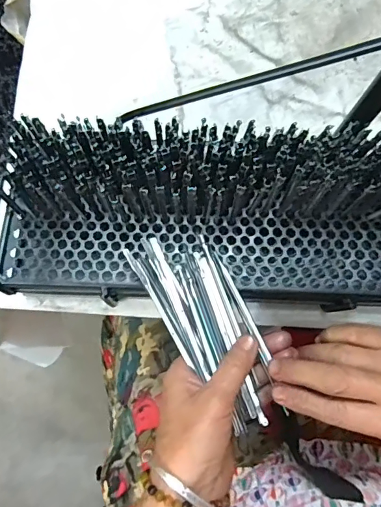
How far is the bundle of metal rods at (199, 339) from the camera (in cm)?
34.7
